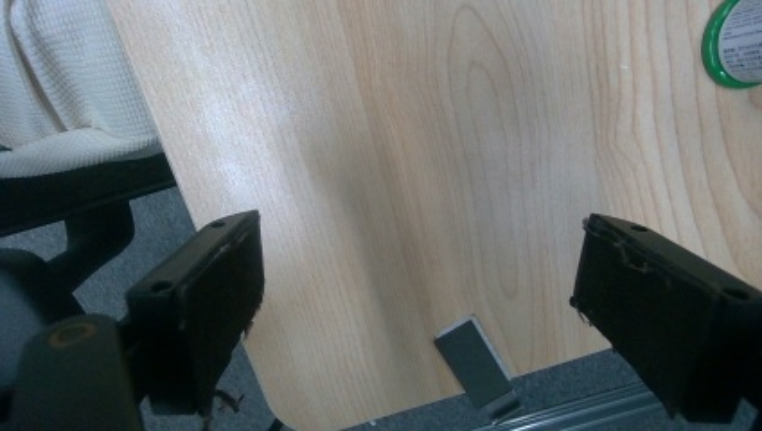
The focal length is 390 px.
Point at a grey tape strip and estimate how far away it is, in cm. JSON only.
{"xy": [477, 365], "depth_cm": 18.4}
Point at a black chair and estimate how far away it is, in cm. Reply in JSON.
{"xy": [81, 207], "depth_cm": 30.0}
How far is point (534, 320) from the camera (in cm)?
18.3
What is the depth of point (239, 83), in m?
0.147
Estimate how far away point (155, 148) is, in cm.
22.1
